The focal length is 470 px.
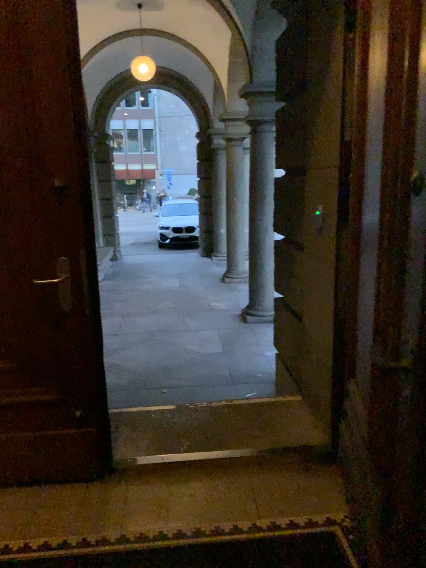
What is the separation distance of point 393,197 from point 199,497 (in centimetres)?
166

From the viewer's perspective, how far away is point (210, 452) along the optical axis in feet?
7.99

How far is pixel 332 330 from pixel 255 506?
933 millimetres

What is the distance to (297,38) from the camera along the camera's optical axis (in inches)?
123

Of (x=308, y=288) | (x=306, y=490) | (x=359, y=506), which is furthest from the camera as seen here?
(x=308, y=288)

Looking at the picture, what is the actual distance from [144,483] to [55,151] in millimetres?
1606

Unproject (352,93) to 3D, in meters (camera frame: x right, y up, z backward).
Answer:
(0.60, 0.79, -2.00)

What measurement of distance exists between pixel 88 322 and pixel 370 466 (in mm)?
1340

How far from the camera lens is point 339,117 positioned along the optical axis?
223cm

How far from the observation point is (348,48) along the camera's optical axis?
6.60 ft

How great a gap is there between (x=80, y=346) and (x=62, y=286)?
11.6 inches

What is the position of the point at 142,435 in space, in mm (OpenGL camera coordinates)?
(-390, -875, -2613)

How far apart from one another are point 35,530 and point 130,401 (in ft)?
8.55

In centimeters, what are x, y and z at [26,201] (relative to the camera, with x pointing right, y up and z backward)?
(-81, 33, -205)

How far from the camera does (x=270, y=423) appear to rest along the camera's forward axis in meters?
2.74

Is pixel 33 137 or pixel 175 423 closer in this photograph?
pixel 33 137

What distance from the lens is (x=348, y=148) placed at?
211cm

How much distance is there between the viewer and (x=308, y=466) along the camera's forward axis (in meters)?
2.38

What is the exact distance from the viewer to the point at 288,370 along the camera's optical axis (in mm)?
3865

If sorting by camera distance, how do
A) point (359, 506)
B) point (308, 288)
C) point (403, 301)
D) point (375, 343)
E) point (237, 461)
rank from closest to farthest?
point (403, 301), point (375, 343), point (359, 506), point (237, 461), point (308, 288)

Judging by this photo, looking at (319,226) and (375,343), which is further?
(319,226)

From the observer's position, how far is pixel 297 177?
3139 mm

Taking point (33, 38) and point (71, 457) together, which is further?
point (71, 457)
